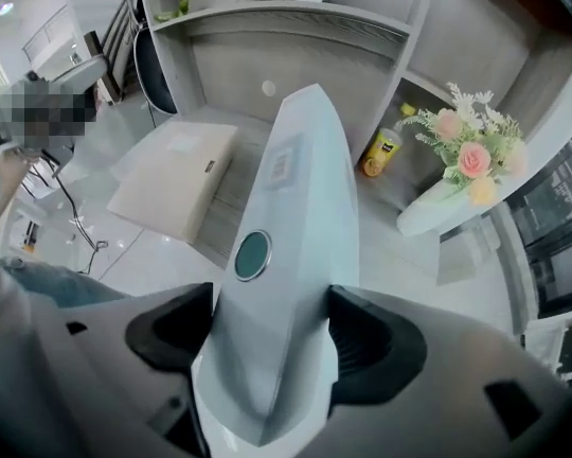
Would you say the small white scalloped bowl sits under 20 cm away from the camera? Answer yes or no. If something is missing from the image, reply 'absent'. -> absent
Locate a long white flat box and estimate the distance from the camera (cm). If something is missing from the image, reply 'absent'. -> (298, 177), 8.8 cm
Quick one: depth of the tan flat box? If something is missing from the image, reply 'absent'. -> 28.8 cm
